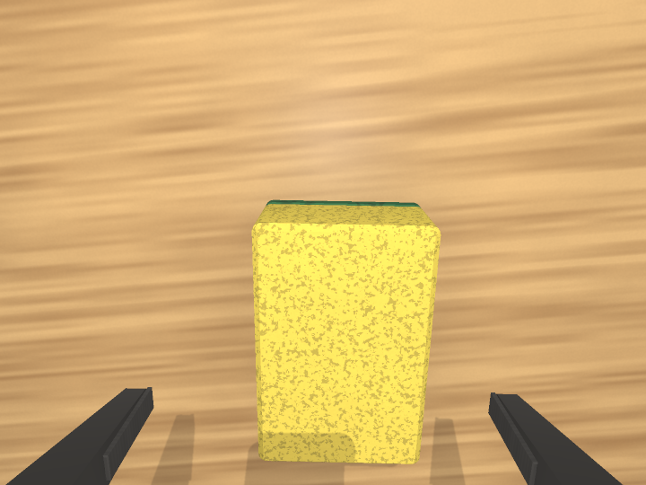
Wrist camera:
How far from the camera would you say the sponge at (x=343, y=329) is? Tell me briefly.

5.9 in, roughly.

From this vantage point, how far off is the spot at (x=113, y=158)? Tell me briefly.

I'd say 6.7 in.

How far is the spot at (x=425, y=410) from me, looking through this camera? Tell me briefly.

The depth is 7.9 in.

